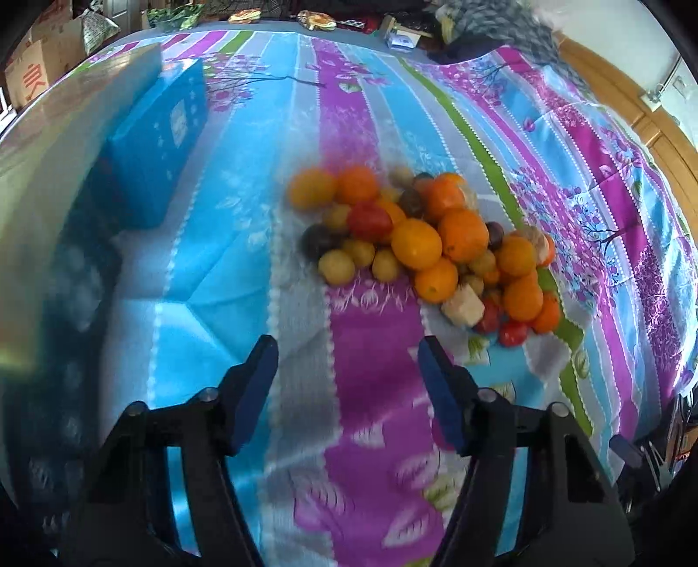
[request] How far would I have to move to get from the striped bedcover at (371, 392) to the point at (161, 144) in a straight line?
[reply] 0.229 m.
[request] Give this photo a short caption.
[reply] Gripper facing fruit on striped fabric
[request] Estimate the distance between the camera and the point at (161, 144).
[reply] 0.145 m.
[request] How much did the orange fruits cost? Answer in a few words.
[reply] Can't tell from the photo.
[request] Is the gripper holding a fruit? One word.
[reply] No
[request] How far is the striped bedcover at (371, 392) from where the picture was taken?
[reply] 0.159 m.
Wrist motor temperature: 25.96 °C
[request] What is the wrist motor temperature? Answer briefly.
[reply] 25.96 °C
